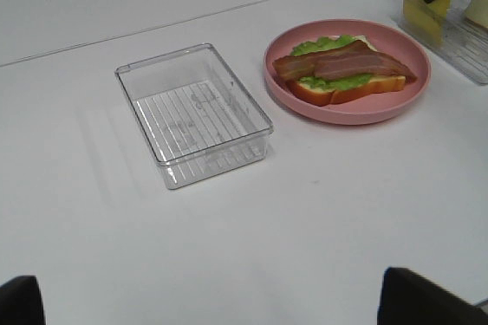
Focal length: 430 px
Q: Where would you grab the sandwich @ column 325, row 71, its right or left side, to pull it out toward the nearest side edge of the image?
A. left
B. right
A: B
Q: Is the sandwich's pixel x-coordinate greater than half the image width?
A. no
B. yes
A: B
